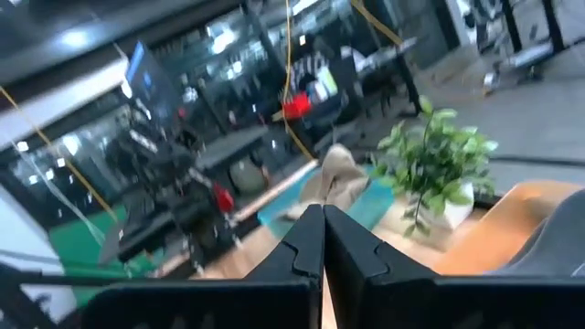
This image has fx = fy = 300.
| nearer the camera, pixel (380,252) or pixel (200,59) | pixel (380,252) |
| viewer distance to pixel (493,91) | 10 ft |
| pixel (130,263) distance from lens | 3 ft |
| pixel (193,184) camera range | 2 ft |
